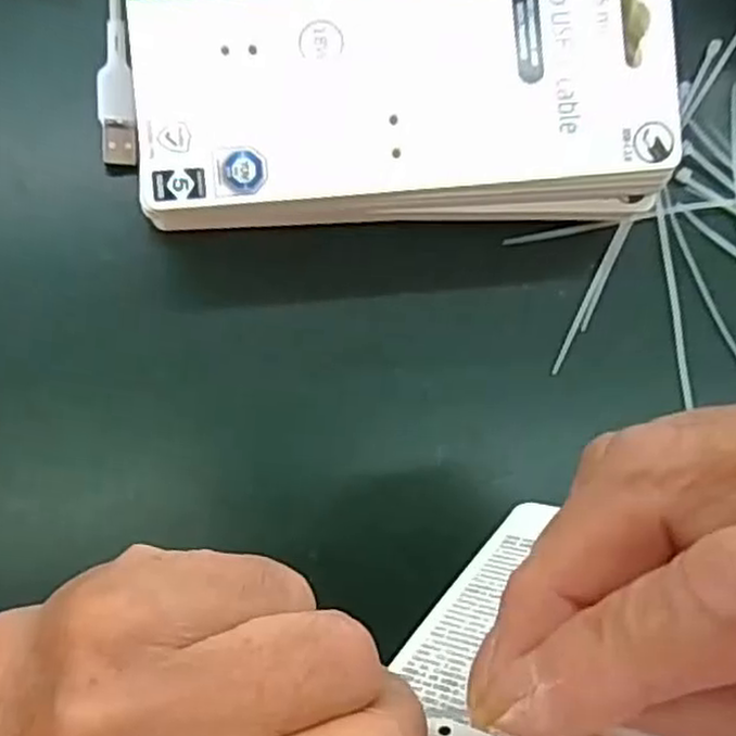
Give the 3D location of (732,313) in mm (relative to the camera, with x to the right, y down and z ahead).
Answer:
(135, -15, 332)

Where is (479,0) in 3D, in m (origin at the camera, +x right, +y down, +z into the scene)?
(0.032, -0.114, 0.294)

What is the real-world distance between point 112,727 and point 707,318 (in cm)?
27.7

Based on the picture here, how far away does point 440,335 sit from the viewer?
0.314m

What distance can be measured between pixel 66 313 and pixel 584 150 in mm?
190

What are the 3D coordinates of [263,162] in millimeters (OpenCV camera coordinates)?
(-37, -63, 274)

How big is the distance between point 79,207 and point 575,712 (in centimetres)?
25.3

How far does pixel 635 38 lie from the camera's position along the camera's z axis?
0.302 meters

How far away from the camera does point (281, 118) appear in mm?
277

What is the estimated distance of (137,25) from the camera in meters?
0.273

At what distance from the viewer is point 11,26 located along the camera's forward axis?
0.304 meters

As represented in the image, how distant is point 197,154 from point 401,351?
0.333 feet

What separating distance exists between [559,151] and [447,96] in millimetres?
41

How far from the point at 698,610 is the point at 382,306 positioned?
21.0 cm

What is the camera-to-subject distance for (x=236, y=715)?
0.431 feet

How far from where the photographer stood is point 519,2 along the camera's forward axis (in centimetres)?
29.6

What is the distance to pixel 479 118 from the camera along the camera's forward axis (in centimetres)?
28.9

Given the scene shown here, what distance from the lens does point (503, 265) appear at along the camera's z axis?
0.320 metres
